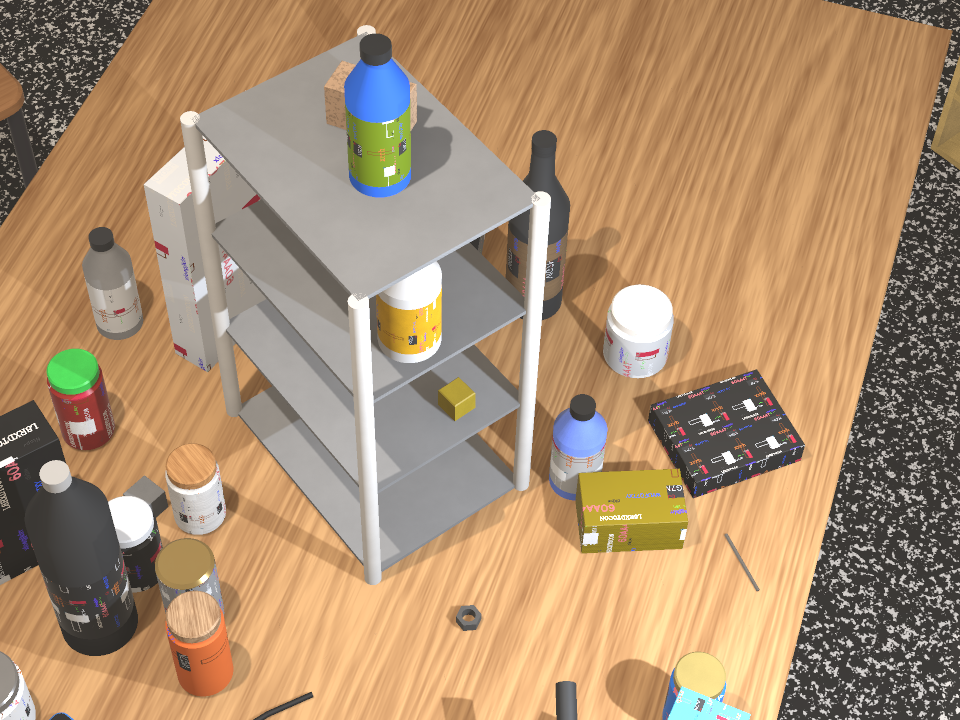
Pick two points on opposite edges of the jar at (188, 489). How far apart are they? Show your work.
True size ≈ 6.1 cm
Edges: (169, 494), (221, 483)
Size in the image = √((221 - 169)² + (494 - 483)²) = 53 px
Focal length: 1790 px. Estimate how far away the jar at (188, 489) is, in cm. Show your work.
Depth = focal length × true size / size in the image = 1790 × 6.1 / 53 = 206.0 cm
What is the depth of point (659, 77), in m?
2.632
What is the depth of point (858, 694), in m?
2.801
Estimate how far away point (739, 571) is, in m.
2.123
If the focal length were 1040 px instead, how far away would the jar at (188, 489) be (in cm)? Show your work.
Depth = focal length × true size / size in the image = 1040 × 6.1 / 53 = 119.7 cm
